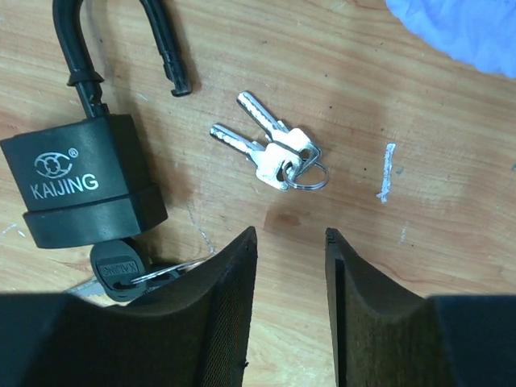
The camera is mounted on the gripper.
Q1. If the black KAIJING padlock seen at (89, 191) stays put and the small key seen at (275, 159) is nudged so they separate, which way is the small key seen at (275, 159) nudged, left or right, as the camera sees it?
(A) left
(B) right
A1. B

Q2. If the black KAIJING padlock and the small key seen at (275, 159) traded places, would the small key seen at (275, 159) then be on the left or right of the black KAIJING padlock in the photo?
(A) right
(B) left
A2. B

